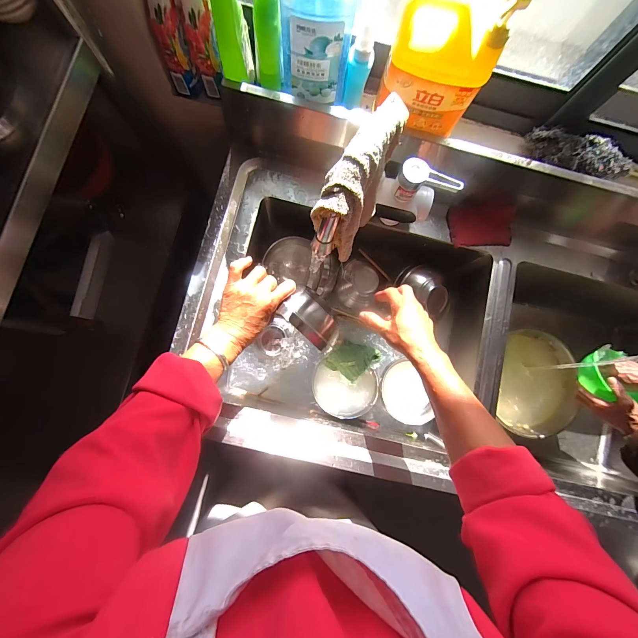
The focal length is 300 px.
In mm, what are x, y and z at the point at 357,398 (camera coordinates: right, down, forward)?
(89, 187, 715)

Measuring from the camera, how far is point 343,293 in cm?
75.5

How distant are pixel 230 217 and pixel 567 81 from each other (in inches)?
24.97

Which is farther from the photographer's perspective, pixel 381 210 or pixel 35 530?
pixel 381 210

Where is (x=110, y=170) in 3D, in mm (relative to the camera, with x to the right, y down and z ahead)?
(-502, -359, 735)

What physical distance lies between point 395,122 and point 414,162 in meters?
0.161

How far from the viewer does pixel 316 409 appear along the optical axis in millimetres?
696

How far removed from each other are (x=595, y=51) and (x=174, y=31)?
65.4cm

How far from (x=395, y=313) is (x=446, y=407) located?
0.155 m

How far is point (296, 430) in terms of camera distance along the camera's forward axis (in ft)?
1.865

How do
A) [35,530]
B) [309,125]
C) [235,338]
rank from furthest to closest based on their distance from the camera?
[309,125], [235,338], [35,530]

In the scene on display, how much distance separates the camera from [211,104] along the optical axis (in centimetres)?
59.7

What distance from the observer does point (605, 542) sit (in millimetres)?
1274

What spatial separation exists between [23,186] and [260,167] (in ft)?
1.214

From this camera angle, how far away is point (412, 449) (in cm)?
56.9

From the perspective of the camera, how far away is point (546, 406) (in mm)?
773

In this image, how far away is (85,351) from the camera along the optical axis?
2.061 feet

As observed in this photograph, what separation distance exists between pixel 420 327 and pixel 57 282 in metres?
0.750

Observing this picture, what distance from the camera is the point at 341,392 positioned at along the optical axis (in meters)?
0.716

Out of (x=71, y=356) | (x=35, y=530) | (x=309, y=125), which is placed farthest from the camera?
(x=309, y=125)

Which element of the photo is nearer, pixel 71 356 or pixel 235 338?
pixel 235 338

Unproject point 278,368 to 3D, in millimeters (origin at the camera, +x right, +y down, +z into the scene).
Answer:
(-93, 112, 698)

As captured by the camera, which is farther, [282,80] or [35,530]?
[282,80]
